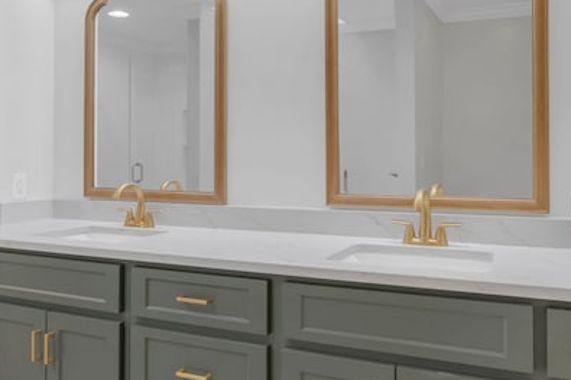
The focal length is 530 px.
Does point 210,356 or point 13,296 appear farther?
point 13,296

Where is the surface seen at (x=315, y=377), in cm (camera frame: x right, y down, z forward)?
(9, 56, 161)

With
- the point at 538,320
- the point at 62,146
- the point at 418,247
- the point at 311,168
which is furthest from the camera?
the point at 62,146

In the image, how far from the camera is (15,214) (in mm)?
2689

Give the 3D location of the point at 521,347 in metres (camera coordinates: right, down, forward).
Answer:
(0.60, 0.40, 1.36)

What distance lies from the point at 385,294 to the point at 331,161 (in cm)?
83

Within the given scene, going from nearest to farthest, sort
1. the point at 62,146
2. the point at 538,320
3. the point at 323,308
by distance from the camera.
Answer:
the point at 538,320 → the point at 323,308 → the point at 62,146

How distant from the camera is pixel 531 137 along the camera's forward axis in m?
1.89

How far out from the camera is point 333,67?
86.5 inches

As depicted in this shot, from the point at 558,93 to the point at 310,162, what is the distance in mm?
1012

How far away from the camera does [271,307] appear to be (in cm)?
168

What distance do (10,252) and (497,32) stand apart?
211 cm

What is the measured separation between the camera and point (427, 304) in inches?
57.6

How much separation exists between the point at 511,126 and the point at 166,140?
5.16ft

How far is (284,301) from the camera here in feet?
5.42

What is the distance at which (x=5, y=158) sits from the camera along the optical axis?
2.67 meters

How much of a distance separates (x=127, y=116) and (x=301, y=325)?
1606 millimetres

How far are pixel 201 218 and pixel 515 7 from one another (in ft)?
5.28

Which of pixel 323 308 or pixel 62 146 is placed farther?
pixel 62 146

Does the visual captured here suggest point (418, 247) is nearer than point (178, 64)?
Yes

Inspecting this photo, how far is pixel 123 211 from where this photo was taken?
2707 mm

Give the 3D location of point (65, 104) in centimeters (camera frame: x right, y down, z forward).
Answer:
(-121, -47, 290)

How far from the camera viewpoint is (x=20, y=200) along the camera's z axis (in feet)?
9.05
